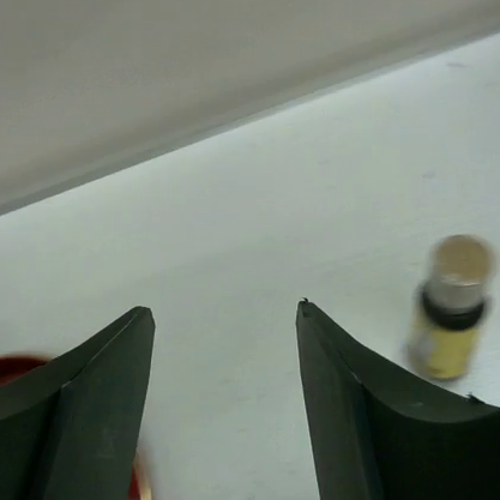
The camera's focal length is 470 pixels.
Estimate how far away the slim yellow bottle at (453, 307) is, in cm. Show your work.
Physical span ≈ 3.6 cm
Opposite edges: (418, 296), (485, 317)
Span in the image = √((485 − 418)² + (317 − 296)²) = 70 px
Distance = focal length × physical span ÷ span in the image = 470 × 3.6 ÷ 70 = 24.2 cm
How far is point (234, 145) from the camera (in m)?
0.51
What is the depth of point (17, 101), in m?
0.46
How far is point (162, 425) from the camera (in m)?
0.38
